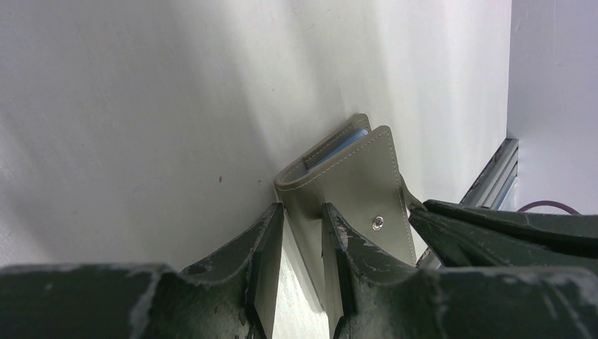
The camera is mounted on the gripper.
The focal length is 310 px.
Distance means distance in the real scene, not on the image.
The distance from the point at 39,246 to the point at 503,110 is 52.3 cm.
The distance from the point at 265,186 to the point at 371,245 is 6.7 cm.
The distance from the point at 351,191 to the point at 341,46 is 8.1 cm.
Relative to the camera, the point at 265,186 is deeper than the point at 39,246 by 5.7 cm.
As far as I can tell, the point at 371,245 is 9.1 cm from the camera.
The point at 341,46 has a depth from the camera of 16.9 cm.
Looking through the camera, the point at 316,32 is about 15.5 cm away.
Seen from the camera, the point at 503,110 lies at a depth of 44.2 cm.
